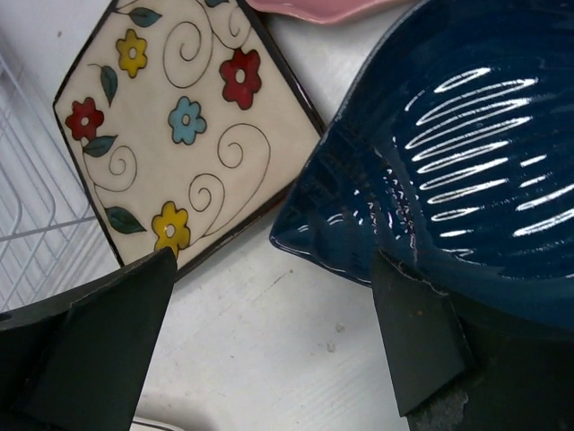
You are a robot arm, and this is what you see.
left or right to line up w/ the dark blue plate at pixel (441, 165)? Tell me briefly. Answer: Right!
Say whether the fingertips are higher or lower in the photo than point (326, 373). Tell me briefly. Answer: The fingertips are higher in the photo.
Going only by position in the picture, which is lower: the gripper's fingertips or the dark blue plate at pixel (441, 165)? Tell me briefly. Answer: In the picture, the gripper's fingertips appear lower than the dark blue plate at pixel (441, 165).
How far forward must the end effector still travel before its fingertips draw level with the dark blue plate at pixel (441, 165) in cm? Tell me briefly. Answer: 5.0 centimeters more.
